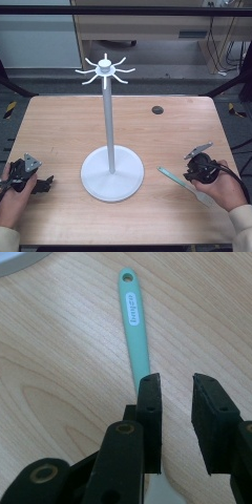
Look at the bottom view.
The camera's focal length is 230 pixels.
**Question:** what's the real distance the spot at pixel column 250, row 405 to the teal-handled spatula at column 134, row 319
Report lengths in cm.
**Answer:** roughly 10.0cm

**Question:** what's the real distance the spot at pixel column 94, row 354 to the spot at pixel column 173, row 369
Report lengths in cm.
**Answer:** roughly 5.5cm

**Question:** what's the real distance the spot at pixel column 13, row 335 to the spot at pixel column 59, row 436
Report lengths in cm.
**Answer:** roughly 7.5cm

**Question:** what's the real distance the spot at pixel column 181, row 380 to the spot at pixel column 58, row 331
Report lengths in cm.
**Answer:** roughly 9.1cm

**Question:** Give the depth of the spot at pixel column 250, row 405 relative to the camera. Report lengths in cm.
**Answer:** I'd say 15.0cm.

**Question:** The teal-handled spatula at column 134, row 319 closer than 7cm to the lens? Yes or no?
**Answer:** No.

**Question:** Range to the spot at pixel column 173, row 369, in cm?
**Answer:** Looks like 15.6cm.

